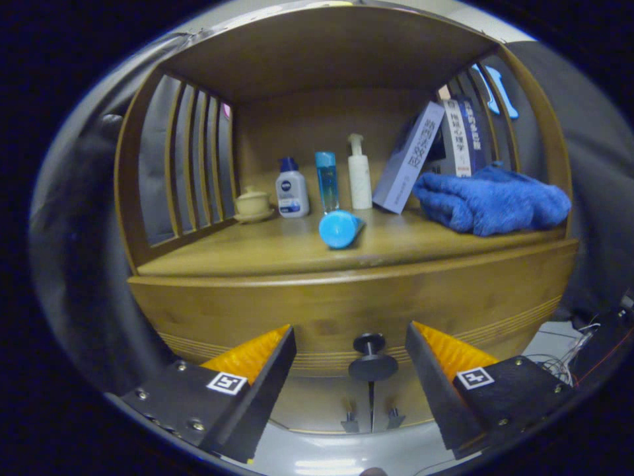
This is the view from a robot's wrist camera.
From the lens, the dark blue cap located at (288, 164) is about 40cm away.
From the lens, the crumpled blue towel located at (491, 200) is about 15cm away.
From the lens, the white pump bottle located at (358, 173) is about 42cm away.
